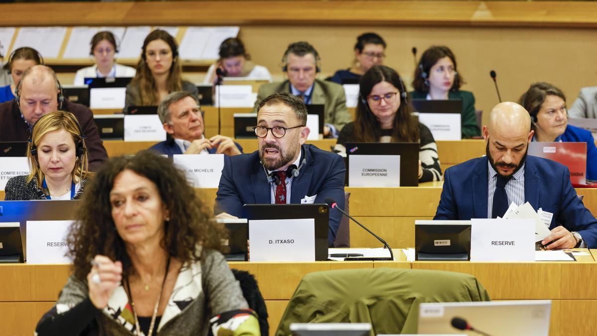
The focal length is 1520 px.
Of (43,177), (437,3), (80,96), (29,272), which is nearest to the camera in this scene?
(29,272)

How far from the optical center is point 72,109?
9431 mm

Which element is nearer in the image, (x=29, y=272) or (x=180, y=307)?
(x=180, y=307)

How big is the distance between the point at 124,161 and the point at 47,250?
61.7 inches

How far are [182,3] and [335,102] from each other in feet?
17.5

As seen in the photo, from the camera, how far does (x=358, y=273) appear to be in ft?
15.6

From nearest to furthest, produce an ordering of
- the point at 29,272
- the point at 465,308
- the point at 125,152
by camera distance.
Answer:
the point at 465,308
the point at 29,272
the point at 125,152

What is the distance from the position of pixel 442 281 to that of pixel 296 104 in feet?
8.73

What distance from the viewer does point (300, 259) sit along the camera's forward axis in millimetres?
5824

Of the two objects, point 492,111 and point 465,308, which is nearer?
point 465,308

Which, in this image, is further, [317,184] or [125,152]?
[125,152]

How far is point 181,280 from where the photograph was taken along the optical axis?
439cm

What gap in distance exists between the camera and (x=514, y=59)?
1665 cm

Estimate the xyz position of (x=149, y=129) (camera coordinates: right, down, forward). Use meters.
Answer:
(-1.04, -0.27, 10.66)

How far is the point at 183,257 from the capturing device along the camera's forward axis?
174 inches

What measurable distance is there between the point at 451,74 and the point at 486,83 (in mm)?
4421

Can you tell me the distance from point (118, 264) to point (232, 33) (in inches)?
505

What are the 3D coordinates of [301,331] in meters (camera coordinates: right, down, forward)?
(0.01, 0.37, 3.47)

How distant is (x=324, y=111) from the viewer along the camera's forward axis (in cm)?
1152

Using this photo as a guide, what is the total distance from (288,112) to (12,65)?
5.18 metres

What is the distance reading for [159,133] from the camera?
10719 millimetres

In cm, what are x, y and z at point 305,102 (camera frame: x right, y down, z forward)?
(6, -54, 1253)

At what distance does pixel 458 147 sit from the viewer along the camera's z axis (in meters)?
10.5
